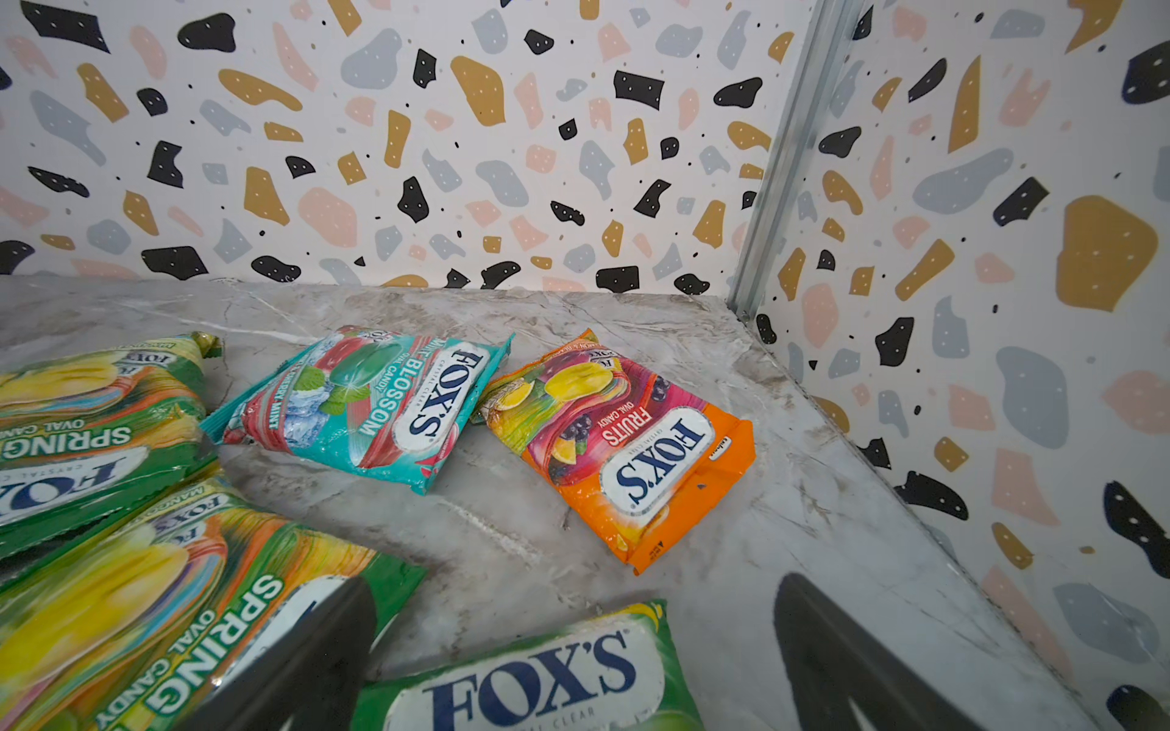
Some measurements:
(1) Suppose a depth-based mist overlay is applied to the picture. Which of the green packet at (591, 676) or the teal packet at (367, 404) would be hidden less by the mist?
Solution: The green packet
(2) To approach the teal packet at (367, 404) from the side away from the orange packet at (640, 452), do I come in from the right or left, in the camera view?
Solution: Left
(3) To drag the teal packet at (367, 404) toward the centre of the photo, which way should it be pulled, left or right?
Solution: Right
